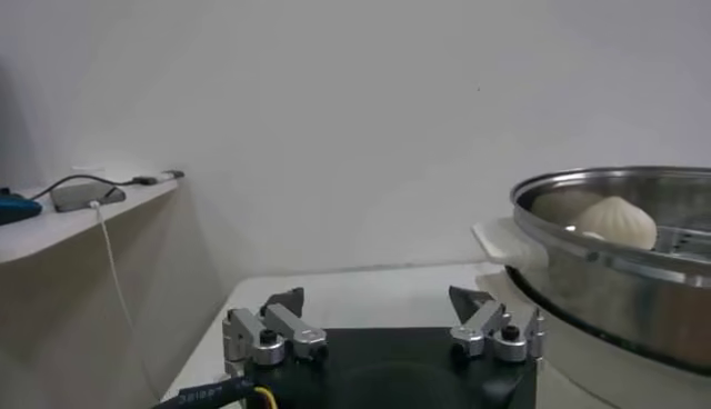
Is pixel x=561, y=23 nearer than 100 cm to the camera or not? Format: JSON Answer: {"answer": true}
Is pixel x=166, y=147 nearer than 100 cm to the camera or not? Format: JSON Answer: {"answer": true}
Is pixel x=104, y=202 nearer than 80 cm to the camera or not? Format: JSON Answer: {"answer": true}
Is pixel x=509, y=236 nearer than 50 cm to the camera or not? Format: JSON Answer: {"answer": true}
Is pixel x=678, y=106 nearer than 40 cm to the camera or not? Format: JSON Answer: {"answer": false}
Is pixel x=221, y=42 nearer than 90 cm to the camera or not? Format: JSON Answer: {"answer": true}
